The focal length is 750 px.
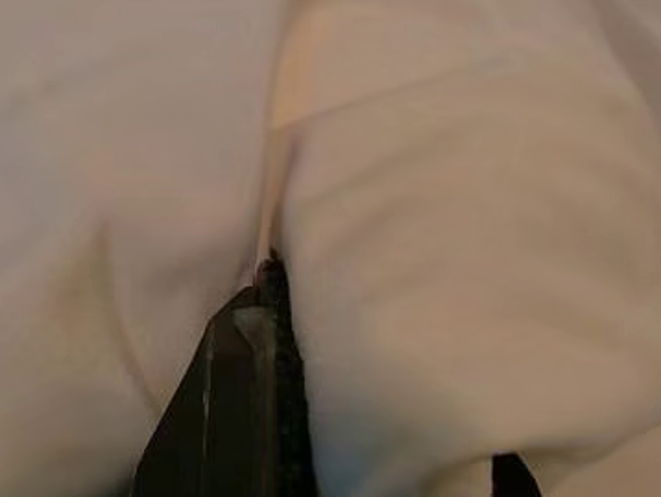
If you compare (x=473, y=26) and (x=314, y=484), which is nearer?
(x=314, y=484)

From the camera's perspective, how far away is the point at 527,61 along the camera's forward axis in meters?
0.132

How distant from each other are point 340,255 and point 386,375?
0.018 m

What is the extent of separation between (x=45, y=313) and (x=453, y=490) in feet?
0.159

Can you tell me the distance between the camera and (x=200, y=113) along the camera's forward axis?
0.366ft

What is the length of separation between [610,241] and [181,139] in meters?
0.060

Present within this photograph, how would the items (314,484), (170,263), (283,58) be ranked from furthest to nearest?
(283,58), (170,263), (314,484)

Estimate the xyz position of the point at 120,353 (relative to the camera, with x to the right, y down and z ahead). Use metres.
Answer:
(-0.024, 0.012, 0.085)

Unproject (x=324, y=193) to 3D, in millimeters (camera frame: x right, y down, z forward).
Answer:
(-1, -7, 92)

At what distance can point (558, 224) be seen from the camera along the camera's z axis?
3.88 inches

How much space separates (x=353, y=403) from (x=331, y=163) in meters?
0.038

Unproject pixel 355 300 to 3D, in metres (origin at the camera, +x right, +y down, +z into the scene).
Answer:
(0.002, 0.005, 0.075)

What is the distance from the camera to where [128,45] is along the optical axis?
4.72 inches

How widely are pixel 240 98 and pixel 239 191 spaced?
0.019 metres

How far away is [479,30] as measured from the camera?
140mm

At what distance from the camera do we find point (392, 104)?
4.38 inches

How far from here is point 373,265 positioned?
0.262 feet

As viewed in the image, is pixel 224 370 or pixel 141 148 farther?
pixel 141 148

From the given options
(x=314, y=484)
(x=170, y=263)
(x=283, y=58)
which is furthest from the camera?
(x=283, y=58)

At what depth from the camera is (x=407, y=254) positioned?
82 millimetres

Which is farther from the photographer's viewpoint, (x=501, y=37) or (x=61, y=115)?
(x=501, y=37)

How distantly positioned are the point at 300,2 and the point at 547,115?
0.160 ft

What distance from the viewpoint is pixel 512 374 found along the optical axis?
72 mm
